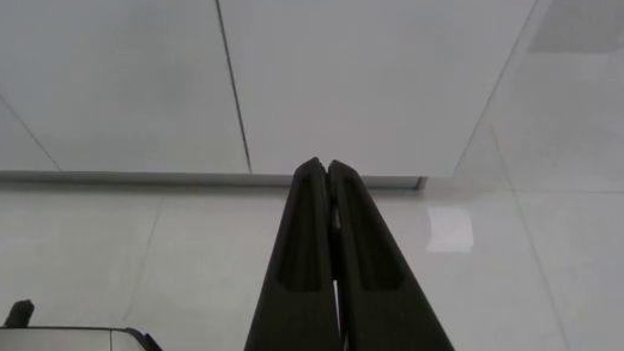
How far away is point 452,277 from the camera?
2.447ft

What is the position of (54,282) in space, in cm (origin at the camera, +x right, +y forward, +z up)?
(-50.1, 74.1, -20.8)

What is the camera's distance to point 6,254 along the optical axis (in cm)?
77.9

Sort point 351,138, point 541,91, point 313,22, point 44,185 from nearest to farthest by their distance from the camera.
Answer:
point 313,22 < point 351,138 < point 44,185 < point 541,91

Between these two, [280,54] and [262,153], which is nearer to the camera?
[280,54]

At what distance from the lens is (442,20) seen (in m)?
0.52

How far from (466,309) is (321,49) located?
0.52 metres

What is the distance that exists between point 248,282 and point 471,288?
416mm

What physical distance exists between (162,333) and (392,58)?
0.60 metres

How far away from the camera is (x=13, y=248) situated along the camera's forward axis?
0.79m

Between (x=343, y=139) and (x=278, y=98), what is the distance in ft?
0.45

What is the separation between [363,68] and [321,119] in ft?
0.38

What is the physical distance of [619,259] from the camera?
77.4 cm

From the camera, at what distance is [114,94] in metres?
0.62

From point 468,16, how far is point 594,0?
94.6 centimetres

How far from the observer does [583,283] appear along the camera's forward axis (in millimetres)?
742

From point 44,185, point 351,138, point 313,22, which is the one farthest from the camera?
point 44,185

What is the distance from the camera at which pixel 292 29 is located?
528mm

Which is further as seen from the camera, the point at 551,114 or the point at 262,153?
the point at 551,114

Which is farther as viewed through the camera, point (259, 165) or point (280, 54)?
point (259, 165)

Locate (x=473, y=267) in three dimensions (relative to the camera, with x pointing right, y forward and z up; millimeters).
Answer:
(310, 757, -178)

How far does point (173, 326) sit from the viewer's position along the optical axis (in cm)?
68.6

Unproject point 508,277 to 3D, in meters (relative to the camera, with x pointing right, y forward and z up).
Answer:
(0.371, 0.747, -0.194)
